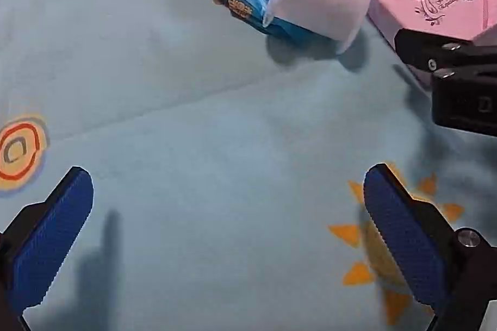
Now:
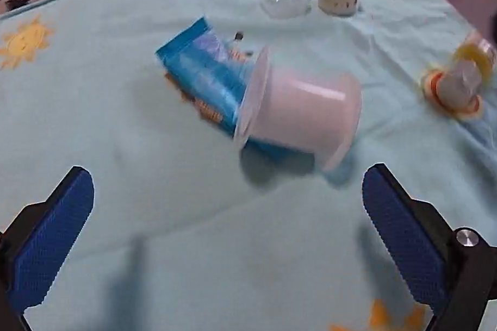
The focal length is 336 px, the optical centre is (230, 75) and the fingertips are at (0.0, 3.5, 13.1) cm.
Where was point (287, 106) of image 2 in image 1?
out of view
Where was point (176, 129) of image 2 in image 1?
[209, 22]
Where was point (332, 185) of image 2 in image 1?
[346, 69]
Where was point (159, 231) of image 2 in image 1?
[191, 97]
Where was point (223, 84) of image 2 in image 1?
out of view
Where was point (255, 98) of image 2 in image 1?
out of view
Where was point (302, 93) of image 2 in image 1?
out of view
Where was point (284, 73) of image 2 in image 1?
out of view
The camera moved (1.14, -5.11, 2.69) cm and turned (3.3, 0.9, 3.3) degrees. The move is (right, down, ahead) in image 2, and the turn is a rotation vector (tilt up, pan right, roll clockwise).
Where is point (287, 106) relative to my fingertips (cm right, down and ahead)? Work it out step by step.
Match in image 1: out of view, so can't triangulate
Depth by eye ≈ 13.8 cm
Right of the camera = (x - centre x) * depth / focal length = (287 - 230) * 13.8 / 336 = 2.3 cm
Down from the camera = (y - centre y) * depth / focal length = (106 - 75) * 13.8 / 336 = 1.3 cm
Offset = (right, down, depth) - fingertips = (2.3, 1.3, 13.8) - (0.0, 3.5, 13.1) = (2.3, -2.2, 0.7) cm
Between the fingers? no
